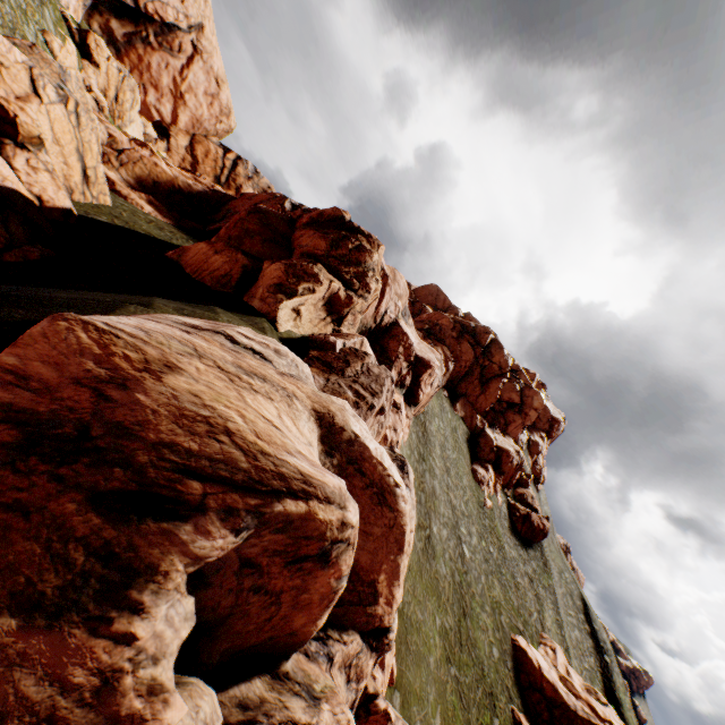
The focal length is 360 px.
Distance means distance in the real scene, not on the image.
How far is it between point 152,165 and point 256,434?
1659 inches

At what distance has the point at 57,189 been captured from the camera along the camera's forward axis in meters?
20.7

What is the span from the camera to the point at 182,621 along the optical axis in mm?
3484

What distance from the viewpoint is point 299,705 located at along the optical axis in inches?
191

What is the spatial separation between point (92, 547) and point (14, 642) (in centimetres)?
75

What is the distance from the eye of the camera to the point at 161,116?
2233 inches

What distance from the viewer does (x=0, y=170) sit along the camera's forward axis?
1708 cm

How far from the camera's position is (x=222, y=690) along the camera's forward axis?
463 centimetres

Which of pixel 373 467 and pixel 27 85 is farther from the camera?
pixel 27 85

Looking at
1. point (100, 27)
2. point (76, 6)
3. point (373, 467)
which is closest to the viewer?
point (373, 467)

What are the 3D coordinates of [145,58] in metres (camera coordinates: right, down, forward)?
(-30.91, -43.34, 51.66)

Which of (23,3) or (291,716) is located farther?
(23,3)

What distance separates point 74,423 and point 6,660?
222 centimetres

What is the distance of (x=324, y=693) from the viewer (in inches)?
206

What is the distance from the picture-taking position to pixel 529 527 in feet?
175

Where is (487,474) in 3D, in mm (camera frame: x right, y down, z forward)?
(17773, 15843, 51469)

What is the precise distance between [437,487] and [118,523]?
120 feet

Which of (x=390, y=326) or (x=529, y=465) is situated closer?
(x=390, y=326)

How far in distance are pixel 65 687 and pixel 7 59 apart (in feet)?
95.8

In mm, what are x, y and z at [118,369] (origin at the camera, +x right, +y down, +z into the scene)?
(-3257, 98, 4836)

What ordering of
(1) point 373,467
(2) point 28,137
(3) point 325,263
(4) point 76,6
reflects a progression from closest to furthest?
(1) point 373,467
(3) point 325,263
(2) point 28,137
(4) point 76,6

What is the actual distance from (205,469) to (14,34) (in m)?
44.9

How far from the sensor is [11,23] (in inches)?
1134
